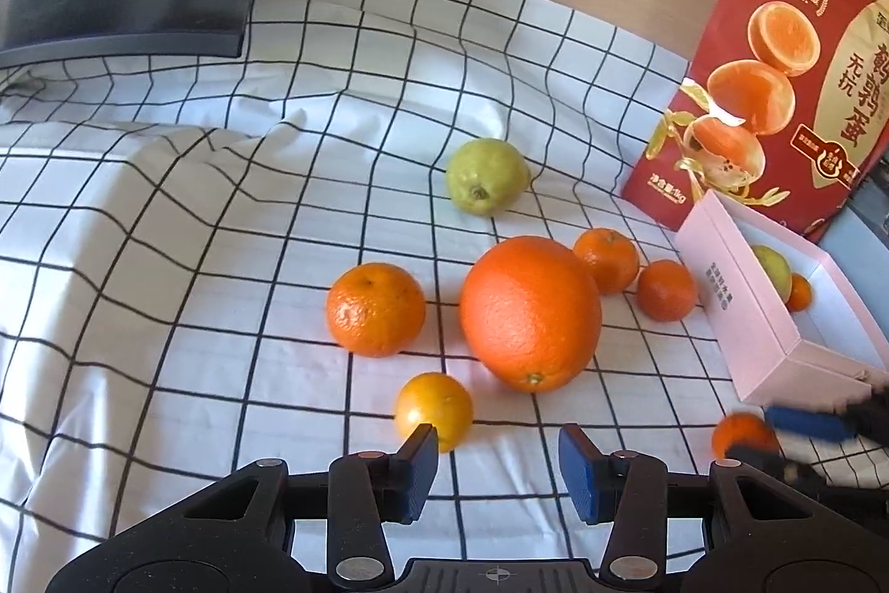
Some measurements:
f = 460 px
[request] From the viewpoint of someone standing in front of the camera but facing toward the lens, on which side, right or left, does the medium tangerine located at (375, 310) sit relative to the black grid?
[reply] Left.
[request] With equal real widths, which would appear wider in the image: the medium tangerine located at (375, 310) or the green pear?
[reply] The medium tangerine.
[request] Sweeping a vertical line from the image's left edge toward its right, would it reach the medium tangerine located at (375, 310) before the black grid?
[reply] No.
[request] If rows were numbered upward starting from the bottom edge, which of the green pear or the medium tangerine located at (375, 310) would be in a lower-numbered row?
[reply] The medium tangerine.
